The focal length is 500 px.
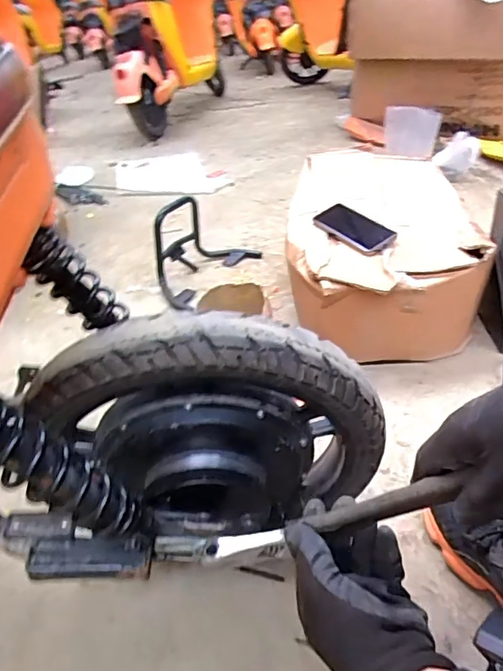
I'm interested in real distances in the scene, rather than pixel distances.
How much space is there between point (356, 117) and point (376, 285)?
6.081ft

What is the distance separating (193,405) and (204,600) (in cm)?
28.8

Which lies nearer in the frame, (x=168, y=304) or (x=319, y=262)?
(x=319, y=262)

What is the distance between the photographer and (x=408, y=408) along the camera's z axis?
837 millimetres

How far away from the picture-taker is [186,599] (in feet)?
1.958

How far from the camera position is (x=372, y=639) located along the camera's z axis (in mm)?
310

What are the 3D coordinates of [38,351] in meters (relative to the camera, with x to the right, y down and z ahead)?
(-0.454, 0.035, 1.062)

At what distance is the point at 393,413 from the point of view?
0.833 m

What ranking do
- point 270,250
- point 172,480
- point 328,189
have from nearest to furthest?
1. point 172,480
2. point 328,189
3. point 270,250

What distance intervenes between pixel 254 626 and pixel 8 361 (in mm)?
720

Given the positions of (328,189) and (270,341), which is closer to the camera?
(270,341)

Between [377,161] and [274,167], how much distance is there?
1062 millimetres

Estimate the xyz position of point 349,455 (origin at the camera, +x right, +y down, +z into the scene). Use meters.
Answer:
(0.102, 0.124, 0.515)

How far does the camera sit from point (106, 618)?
58.6 centimetres

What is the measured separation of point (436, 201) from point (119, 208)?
1176 millimetres

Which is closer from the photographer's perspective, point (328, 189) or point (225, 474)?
point (225, 474)

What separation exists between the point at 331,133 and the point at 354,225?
168.8 cm

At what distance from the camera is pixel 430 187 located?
107.4 centimetres

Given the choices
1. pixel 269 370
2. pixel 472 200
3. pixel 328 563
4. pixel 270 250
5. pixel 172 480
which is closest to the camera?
pixel 328 563

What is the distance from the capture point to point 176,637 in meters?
0.565

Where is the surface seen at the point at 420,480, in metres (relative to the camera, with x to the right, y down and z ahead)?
(0.116, 0.099, 0.343)

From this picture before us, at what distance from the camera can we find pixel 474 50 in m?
1.815

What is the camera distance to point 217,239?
146.8cm
